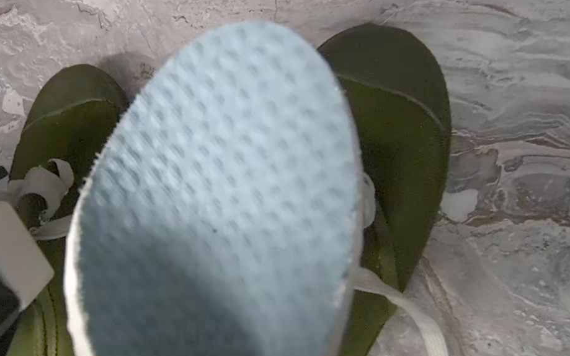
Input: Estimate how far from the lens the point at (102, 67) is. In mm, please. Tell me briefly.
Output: Roughly 333 mm from the viewpoint.
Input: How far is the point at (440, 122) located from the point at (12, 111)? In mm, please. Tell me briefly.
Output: 334 mm or so.
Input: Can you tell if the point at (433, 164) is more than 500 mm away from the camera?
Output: No
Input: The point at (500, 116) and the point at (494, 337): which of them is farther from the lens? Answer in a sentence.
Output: My answer is the point at (500, 116).
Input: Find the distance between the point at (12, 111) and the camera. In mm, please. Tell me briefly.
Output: 339 mm or so.
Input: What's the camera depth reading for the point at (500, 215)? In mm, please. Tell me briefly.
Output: 249 mm.
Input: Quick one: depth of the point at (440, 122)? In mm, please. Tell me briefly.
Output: About 230 mm.
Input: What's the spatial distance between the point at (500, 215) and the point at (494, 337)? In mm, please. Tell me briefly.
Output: 61 mm or so.
